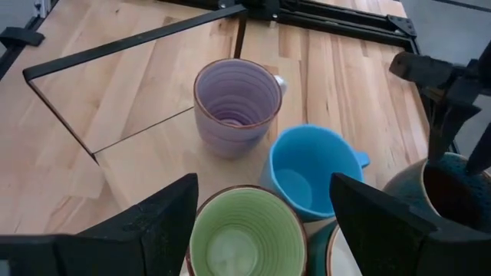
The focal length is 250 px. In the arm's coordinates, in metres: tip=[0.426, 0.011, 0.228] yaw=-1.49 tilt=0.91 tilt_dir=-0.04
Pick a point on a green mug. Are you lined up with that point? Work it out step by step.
Green mug: at (245, 238)
Where the gripper would land if lowered straight down: (227, 245)
Error right in the image ≈ 0.021 m
Error up in the image ≈ 0.008 m
Image right, in the arm's axes = (cos(yaw), sin(yaw)) = (cos(-1.49), sin(-1.49)) = (0.081, -0.997)
Image up, in the arm's axes = (-sin(yaw), cos(yaw)) = (0.997, 0.081)
Move = error right × image right + error up × image up = 0.021 × (0.081, -0.997) + 0.008 × (0.997, 0.081) = (0.010, -0.020) m
New position = tip + move = (0.426, 0.011) + (0.010, -0.020) = (0.436, -0.009) m
Length of the move = √(0.010² + (-0.020)²) = 0.022 m
Lined up (within 0.02 m)? 0.022 ≥ 0.02, so no
